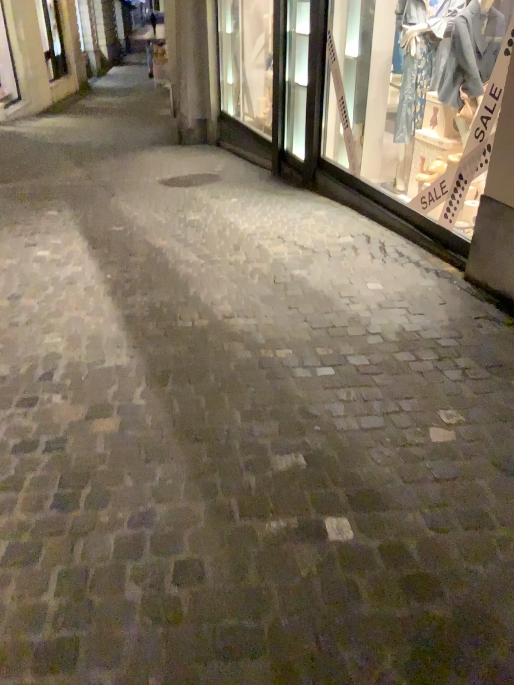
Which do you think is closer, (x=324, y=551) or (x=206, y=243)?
(x=324, y=551)

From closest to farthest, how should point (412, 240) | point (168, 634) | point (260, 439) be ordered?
point (168, 634)
point (260, 439)
point (412, 240)

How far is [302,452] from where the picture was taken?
6.43ft

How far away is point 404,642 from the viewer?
132cm

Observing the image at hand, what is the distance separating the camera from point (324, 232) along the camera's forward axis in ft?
14.8

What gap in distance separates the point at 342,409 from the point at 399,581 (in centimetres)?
80

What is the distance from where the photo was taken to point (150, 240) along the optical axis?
4465 millimetres

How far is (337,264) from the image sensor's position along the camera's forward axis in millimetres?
3848

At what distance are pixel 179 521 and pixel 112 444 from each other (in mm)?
474

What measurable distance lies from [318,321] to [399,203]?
1981 mm

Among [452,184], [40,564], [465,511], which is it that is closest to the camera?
[40,564]

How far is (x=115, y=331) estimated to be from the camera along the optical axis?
115 inches

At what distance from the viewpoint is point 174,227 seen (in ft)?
15.8

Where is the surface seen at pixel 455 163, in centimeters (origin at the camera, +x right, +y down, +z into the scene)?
(129, -111, 369)

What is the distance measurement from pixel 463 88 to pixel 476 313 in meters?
1.98

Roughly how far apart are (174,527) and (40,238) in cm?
360

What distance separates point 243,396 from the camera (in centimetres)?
229

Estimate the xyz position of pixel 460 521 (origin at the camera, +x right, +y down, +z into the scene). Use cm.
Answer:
(60, 54, 166)

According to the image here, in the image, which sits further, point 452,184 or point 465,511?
point 452,184

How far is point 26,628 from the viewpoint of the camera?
1.37m

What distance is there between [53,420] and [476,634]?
62.2 inches

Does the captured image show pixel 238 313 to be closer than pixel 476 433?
No

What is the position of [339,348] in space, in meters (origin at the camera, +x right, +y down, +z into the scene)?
(0.40, 0.06, 2.68)
